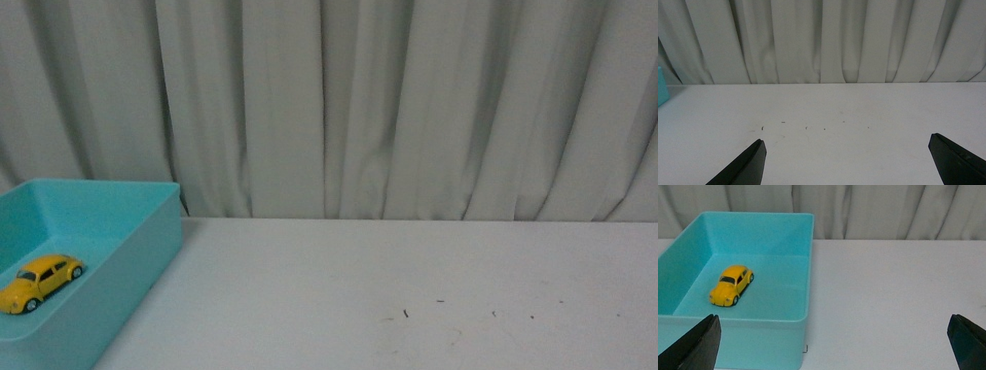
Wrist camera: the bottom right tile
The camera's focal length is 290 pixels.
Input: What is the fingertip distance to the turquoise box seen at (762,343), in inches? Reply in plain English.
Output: The gap from the gripper tips to the turquoise box seen at (762,343) is around 10.2 in.
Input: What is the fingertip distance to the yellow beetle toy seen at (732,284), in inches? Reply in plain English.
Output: The gap from the gripper tips to the yellow beetle toy seen at (732,284) is around 15.6 in.
